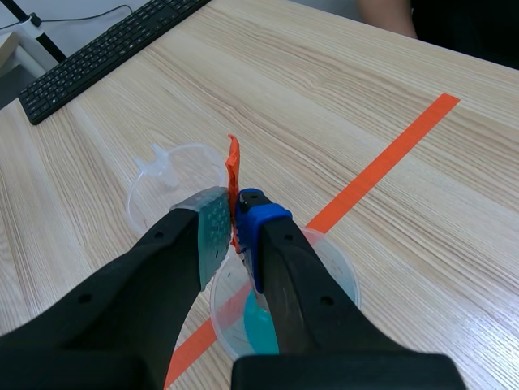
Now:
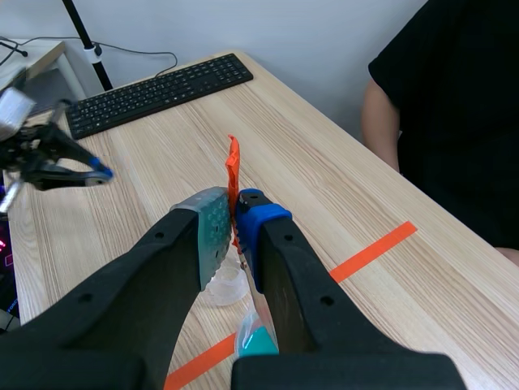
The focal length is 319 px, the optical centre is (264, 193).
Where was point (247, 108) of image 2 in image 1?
[213, 30]
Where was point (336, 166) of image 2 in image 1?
[333, 58]
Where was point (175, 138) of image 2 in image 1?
[138, 88]
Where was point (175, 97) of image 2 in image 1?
[131, 45]
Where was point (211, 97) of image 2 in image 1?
[171, 32]
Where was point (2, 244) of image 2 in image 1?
hidden
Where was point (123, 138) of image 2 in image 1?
[83, 107]
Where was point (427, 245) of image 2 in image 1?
[479, 116]
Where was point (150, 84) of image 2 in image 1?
[101, 41]
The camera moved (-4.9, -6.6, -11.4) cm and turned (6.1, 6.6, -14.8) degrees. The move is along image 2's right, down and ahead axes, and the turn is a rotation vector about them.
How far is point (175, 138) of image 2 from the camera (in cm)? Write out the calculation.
Match in image 1: (138, 88)
Lens distortion: small
Corrected for the turn = (138, 88) rotated by (-6.1, -6.6, 14.8) degrees = (127, 87)
Parallax in y = 87 - 138 = -51 px
Pixels from centre = 87 - 193 = -106 px
Depth = (focal length * move down - pixels from centre * move ahead) / parallax = (319 * (-6.6) - (-106) * (-11.4)) / (-51) = (-2105.4 - 1208.4) / (-51) = -3313.8 / (-51) = 65.0 cm
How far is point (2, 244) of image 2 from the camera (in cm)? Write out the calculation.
Match in image 1: hidden, so can't triangulate
Estimated depth ~ 103.8 cm
